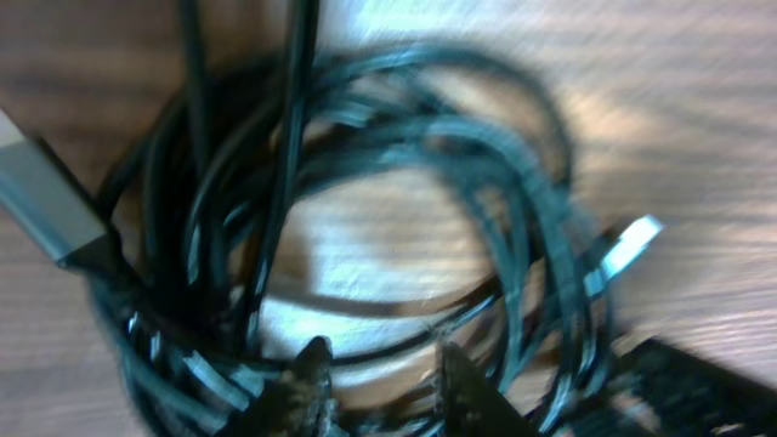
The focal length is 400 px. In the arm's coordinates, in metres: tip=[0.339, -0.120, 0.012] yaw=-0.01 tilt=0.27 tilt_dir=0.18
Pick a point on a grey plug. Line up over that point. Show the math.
Grey plug: pixel (49, 208)
Spot straight below the gripper: (367, 306)
Offset right in the image: about -0.063 m
Offset up in the image: about 0.041 m
Image right, in the arm's axes = (cos(yaw), sin(yaw)) = (cos(-0.01), sin(-0.01)) = (1.000, -0.010)
Image up, in the arm's axes = (-sin(yaw), cos(yaw)) = (0.010, 1.000)
Move = offset right * image right + offset up * image up = -0.063 * (1.000, -0.010) + 0.041 * (0.010, 1.000) = (-0.063, 0.042) m
Goal = tip + move = (0.339, -0.120) + (-0.063, 0.042) = (0.276, -0.078) m
Distance to move = sqrt((-0.063)^2 + 0.042^2) = 0.076 m
Lined up to begin with (within 0.02 m)? 0.076 >= 0.02, so no
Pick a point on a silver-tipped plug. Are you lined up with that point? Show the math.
Silver-tipped plug: pixel (631, 243)
Spot straight below the gripper: (367, 306)
Offset right in the image: about 0.092 m
Offset up in the image: about 0.010 m
Image right, in the arm's axes = (cos(yaw), sin(yaw)) = (cos(-0.01), sin(-0.01)) = (1.000, -0.010)
Image up, in the arm's axes = (-sin(yaw), cos(yaw)) = (0.010, 1.000)
Move = offset right * image right + offset up * image up = 0.092 * (1.000, -0.010) + 0.010 * (0.010, 1.000) = (0.092, 0.009) m
Goal = tip + move = (0.339, -0.120) + (0.092, 0.009) = (0.431, -0.111) m
Distance to move = sqrt(0.092^2 + 0.009^2) = 0.092 m
Lined up (within 0.02 m)? 0.092 >= 0.02, so no
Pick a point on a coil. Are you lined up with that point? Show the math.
Coil: pixel (364, 182)
Spot straight below the gripper: (367, 306)
Offset right in the image: about -0.001 m
Offset up in the image: about 0.038 m
Image right, in the arm's axes = (cos(yaw), sin(yaw)) = (cos(-0.01), sin(-0.01)) = (1.000, -0.010)
Image up, in the arm's axes = (-sin(yaw), cos(yaw)) = (0.010, 1.000)
Move = offset right * image right + offset up * image up = -0.001 * (1.000, -0.010) + 0.038 * (0.010, 1.000) = (-0.001, 0.038) m
Goal = tip + move = (0.339, -0.120) + (-0.001, 0.038) = (0.338, -0.082) m
Distance to move = sqrt((-0.001)^2 + 0.038^2) = 0.038 m
Lined up (within 0.02 m)? 0.038 >= 0.02, so no
